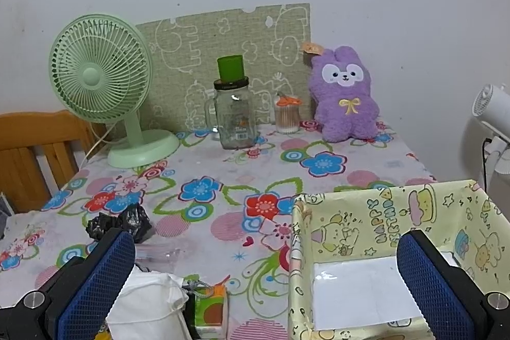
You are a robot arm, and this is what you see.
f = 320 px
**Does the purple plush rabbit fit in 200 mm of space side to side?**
Yes.

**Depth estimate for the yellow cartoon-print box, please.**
301 mm.

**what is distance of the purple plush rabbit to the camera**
642 mm.

